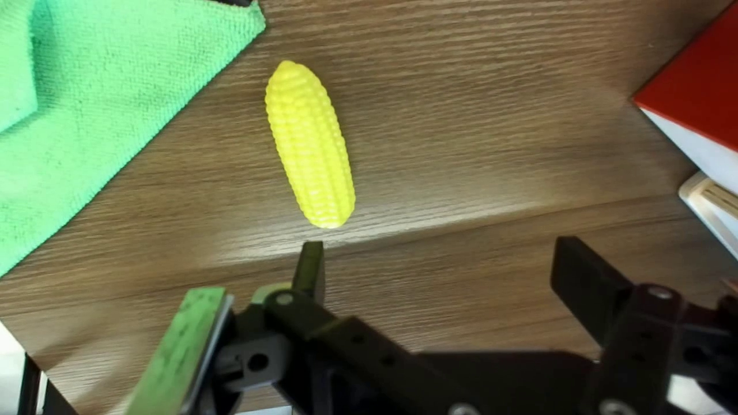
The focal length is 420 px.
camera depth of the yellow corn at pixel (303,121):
203mm
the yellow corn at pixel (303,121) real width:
33mm
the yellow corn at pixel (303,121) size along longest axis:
92mm
